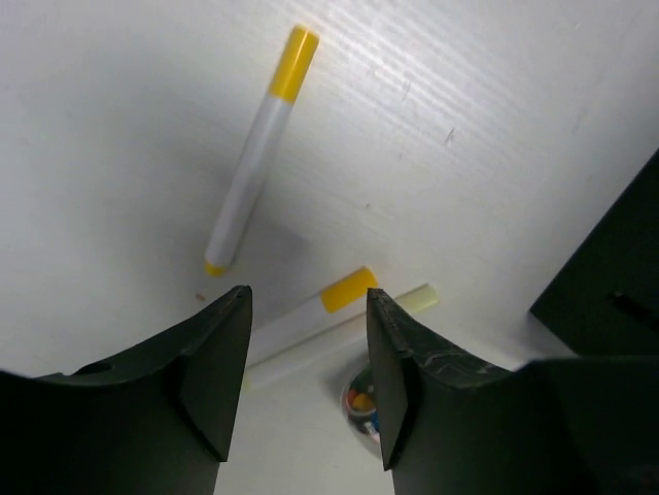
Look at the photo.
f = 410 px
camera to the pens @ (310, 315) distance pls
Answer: approximately 22.6 centimeters
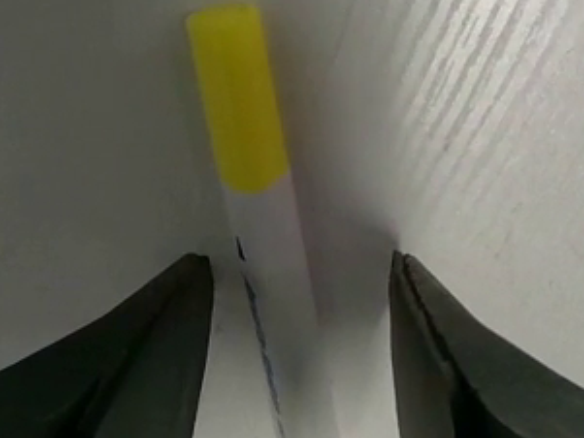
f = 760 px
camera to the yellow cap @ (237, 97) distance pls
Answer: approximately 12.7 centimeters
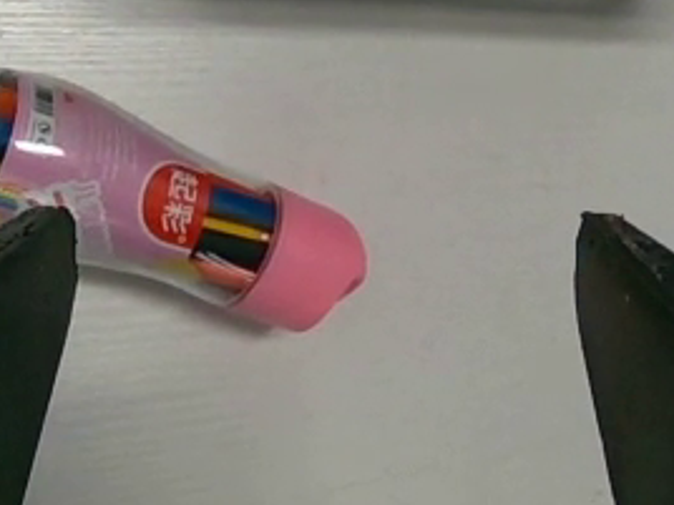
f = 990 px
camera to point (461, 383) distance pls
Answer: approximately 38.7 centimeters
